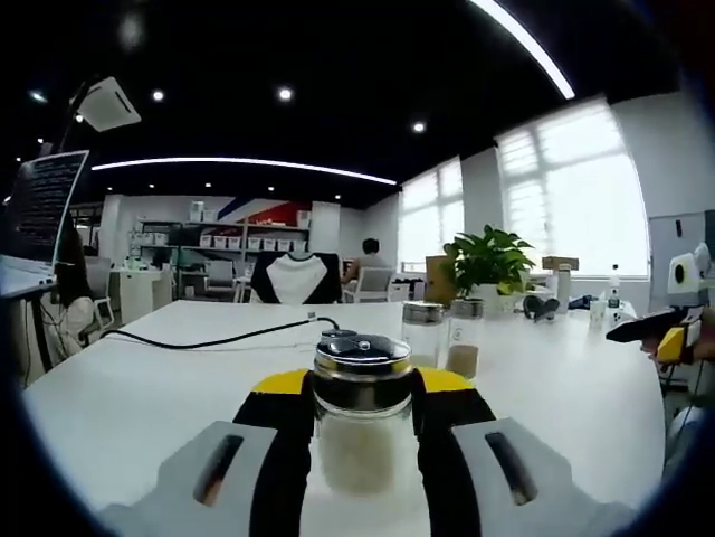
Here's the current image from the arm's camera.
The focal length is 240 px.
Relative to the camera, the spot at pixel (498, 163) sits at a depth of 235.7 centimetres.
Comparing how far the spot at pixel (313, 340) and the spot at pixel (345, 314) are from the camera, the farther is the spot at pixel (345, 314).
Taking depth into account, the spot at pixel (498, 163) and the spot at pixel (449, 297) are 231.7 centimetres apart.
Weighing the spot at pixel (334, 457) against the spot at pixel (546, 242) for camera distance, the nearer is the spot at pixel (334, 457).
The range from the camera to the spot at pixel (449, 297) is 101.4 centimetres.
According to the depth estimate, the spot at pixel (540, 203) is 190.9 centimetres from the camera.
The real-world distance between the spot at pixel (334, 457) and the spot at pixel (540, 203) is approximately 271.8 centimetres.
